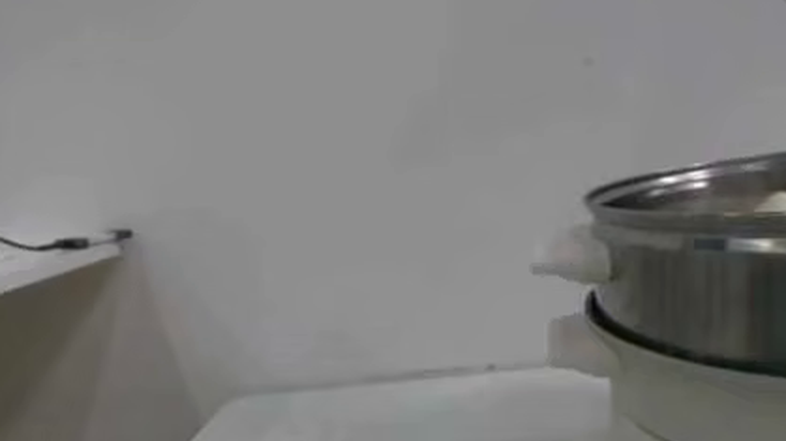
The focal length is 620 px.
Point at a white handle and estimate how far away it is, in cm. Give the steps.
Pixel: (574, 258)
Opposite edges: (546, 246), (611, 260)
Span in the image = √((611 − 546)² + (260 − 246)²) = 66 px
Physical span ≈ 4.1 cm
Distance = focal length × physical span ÷ span in the image = 620 × 4.1 ÷ 66 = 38.5 cm
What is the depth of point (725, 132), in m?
0.622
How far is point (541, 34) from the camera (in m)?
0.615
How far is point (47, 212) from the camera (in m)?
0.717
